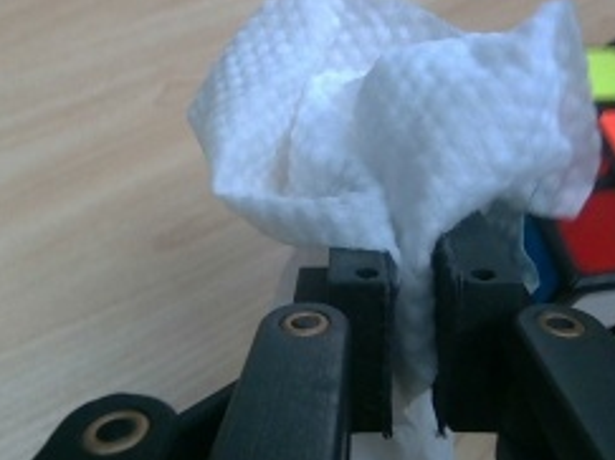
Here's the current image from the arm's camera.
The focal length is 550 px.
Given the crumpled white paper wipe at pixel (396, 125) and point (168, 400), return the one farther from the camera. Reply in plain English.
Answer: That would be point (168, 400).
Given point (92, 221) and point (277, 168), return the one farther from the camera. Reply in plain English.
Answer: That would be point (92, 221).
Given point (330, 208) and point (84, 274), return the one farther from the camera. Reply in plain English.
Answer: That would be point (84, 274).
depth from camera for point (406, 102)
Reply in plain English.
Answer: Depth: 3.3 inches.
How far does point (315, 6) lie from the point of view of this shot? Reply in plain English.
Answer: I'd say 3.8 inches.
